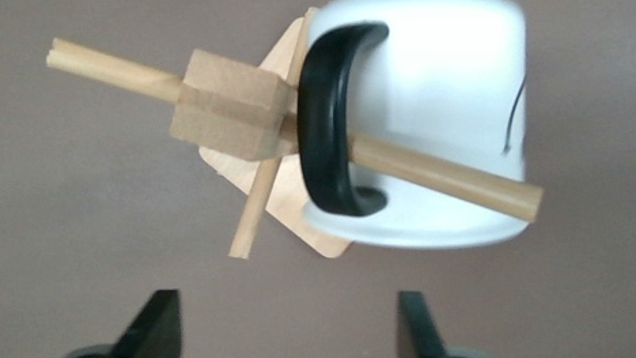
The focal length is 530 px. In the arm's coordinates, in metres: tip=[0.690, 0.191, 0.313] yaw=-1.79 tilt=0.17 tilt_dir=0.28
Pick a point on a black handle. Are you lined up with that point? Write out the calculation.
Black handle: at (324, 153)
Spot straight below the gripper: (339, 222)
Gap right in the picture ≈ 0.013 m (measured in the arm's xy plane; from this camera angle, the point appears left of the landing spot)
Gap up in the picture ≈ 0.055 m
Picture right, in the arm's axes = (cos(yaw), sin(yaw)) = (cos(-1.79), sin(-1.79)) = (-0.217, -0.976)
Picture up, in the arm's axes = (-sin(yaw), cos(yaw)) = (0.976, -0.217)
Move = gap right · picture right + gap up · picture up = 0.013 · (-0.217, -0.976) + 0.055 · (0.976, -0.217) = (0.051, -0.025) m
Target = tip + move = (0.690, 0.191) + (0.051, -0.025) = (0.741, 0.166) m
Length of the move = √(0.051² + (-0.025)²) = 0.057 m
Lined up (within 0.02 m)? 0.057 ≥ 0.02, so no
